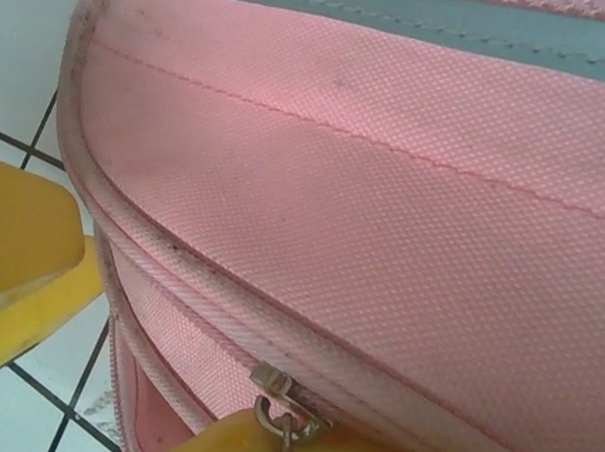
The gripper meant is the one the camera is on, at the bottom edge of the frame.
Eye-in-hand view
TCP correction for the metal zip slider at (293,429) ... right: 0.001 meters; up: 0.011 meters
